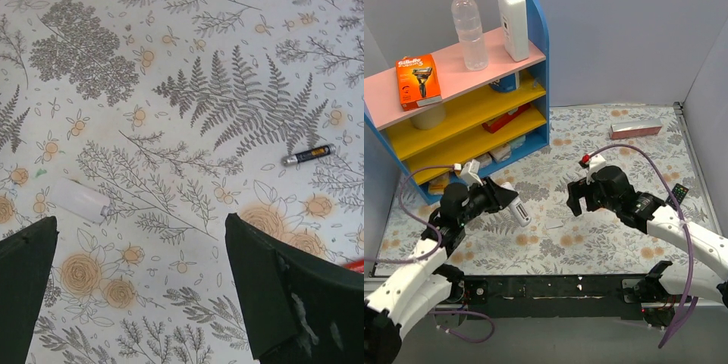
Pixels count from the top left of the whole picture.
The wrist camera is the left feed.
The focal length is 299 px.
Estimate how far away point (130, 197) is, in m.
0.285
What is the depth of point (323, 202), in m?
0.261
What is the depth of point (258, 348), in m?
0.106
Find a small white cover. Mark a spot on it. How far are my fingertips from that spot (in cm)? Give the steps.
Where the fingertips would meet: pixel (140, 223), depth ~ 14.9 cm
Small white cover: pixel (80, 200), depth ~ 28.5 cm
Forward = object depth - fingertip depth = 28.5 - 14.9 = 13.6 cm
Right of the fingertips ~ -5.9 cm
Down from the fingertips ~ -0.5 cm
Total distance = sqrt(forward**2 + right**2 + down**2) = sqrt(13.6**2 + (-5.9)**2 + (-0.5)**2) = 14.8 cm
